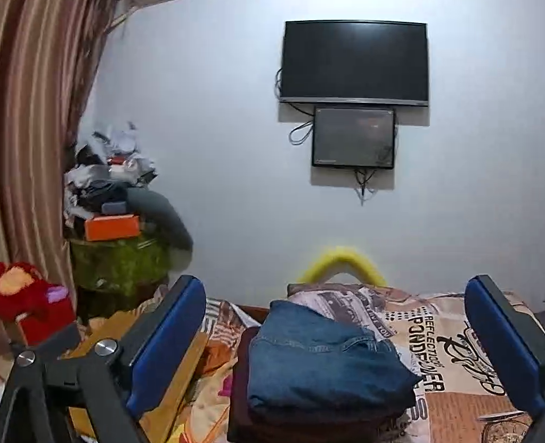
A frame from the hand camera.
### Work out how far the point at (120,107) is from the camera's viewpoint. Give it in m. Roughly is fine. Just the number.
1.9

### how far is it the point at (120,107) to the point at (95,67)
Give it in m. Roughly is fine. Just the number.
0.4

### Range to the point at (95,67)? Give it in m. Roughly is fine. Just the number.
1.8

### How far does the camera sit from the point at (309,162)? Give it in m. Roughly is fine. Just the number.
1.6

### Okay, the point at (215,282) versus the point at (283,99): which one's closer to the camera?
point at (283,99)

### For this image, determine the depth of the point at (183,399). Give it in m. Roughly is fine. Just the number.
0.7

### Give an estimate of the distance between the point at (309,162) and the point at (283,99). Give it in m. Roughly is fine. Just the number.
0.3

